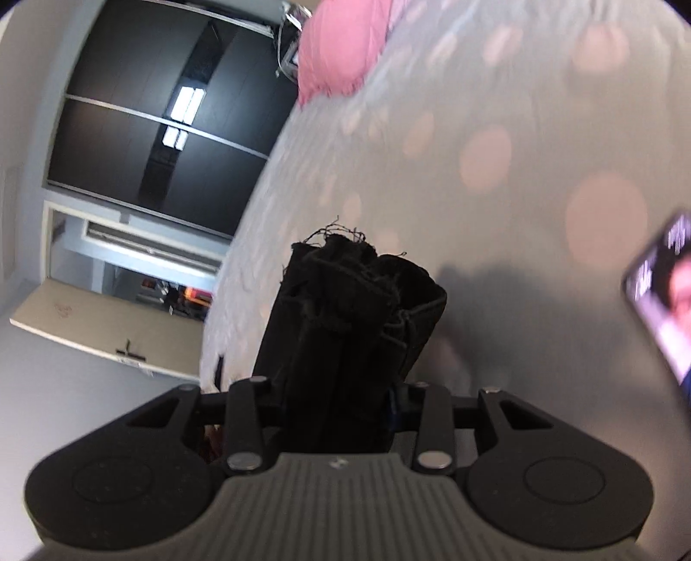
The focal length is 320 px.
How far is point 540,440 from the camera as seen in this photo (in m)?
0.055

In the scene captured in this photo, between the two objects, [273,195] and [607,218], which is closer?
[607,218]

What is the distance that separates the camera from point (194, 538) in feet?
0.109

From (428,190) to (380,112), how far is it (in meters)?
0.269

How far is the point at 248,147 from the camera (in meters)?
2.150

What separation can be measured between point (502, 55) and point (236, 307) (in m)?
1.014

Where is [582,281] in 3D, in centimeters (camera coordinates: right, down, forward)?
(16.7, -0.6, 17.7)

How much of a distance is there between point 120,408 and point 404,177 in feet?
7.323

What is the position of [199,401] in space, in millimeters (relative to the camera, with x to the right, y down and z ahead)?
(-40, 32, 82)

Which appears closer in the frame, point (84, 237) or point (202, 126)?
point (202, 126)

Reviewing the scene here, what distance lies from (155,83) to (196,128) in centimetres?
49.9

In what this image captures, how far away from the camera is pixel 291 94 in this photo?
1987mm

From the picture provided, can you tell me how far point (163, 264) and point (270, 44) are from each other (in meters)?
2.692

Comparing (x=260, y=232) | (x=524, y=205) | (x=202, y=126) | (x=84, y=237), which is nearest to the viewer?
(x=524, y=205)

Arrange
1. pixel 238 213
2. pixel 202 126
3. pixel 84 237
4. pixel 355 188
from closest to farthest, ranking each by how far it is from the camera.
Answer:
pixel 355 188 < pixel 202 126 < pixel 238 213 < pixel 84 237

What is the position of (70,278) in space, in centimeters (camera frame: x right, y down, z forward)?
(-355.7, -14.7, 314.9)

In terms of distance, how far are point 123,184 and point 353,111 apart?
7.327 feet

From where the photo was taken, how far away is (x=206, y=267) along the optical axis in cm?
367.6

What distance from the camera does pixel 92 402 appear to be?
5.175ft

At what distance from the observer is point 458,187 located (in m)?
0.309

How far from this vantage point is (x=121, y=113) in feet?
5.547

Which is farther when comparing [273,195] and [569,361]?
[273,195]

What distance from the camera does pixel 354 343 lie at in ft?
0.327
